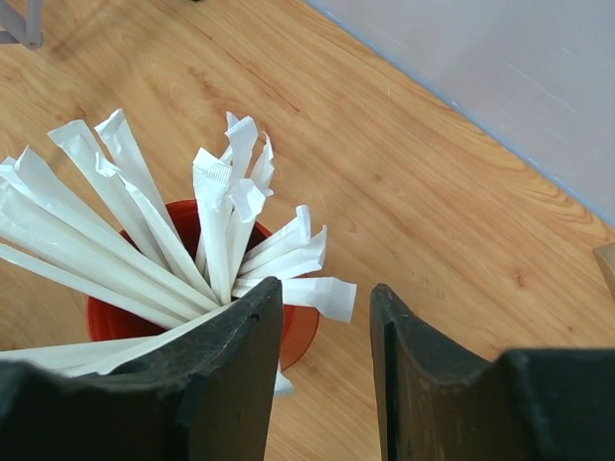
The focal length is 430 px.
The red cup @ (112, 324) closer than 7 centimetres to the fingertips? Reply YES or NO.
NO
